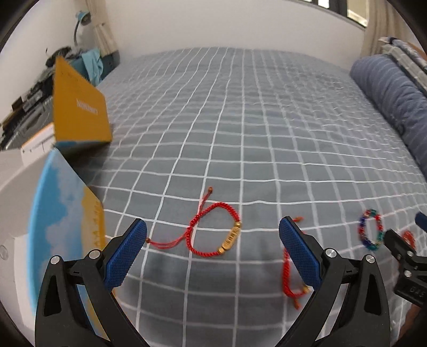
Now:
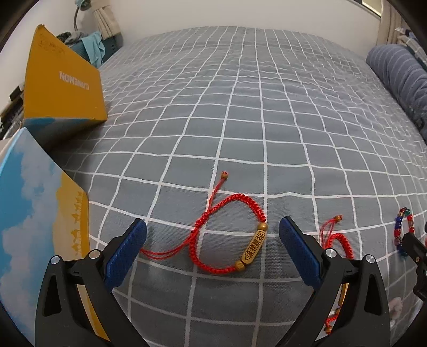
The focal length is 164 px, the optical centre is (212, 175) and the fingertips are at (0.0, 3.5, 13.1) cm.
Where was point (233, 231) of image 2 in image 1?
[216, 228]
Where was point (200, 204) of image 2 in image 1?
[193, 209]
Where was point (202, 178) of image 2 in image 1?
[194, 191]
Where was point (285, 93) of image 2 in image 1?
[264, 117]
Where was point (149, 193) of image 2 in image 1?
[155, 202]
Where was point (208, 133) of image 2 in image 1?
[199, 156]
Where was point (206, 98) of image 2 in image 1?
[197, 125]
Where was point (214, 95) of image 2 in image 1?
[204, 123]
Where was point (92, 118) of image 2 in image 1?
[102, 140]
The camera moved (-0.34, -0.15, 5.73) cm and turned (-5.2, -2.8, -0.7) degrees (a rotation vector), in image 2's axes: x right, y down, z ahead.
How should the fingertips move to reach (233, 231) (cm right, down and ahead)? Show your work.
In image 1: (216, 228)
Lens distortion: small
Corrected for the turn = (216, 228) rotated by (5.2, 2.8, 0.7) degrees = (223, 212)
Disparity in y = 212 - 231 = -19 px
Pixels from centre = 212 - 175 = 37 px
Depth = (focal length * move down - pixels from centre * move ahead) / disparity = (164 * (-0.15) - 37 * 5.73) / (-19) = (-24.6 - 212.01) / (-19) = -236.61 / (-19) = 12.5 cm
Right of the camera ≈ 1.7 cm
Down from the camera ≈ 4.5 cm
From the fingertips = (right, down, depth) - fingertips = (1.7, 4.5, 12.5) - (0.0, 3.5, 13.1) = (1.7, 1.0, -0.6) cm
Between the fingers? yes
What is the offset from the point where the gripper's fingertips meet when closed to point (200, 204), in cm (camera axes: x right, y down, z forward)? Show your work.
In image 1: (193, 209)
Lens distortion: too large to triangulate
Depth by eye ≈ 14.0 cm
Right of the camera = (x - centre x) * depth / focal length = (200 - 212) * 14.0 / 164 = -1.0 cm
Down from the camera = (y - centre y) * depth / focal length = (204 - 175) * 14.0 / 164 = 2.5 cm
From the fingertips = (right, down, depth) - fingertips = (-1.0, 2.5, 14.0) - (0.0, 3.5, 13.1) = (-1.0, -1.0, 0.9) cm
Between the fingers? maybe
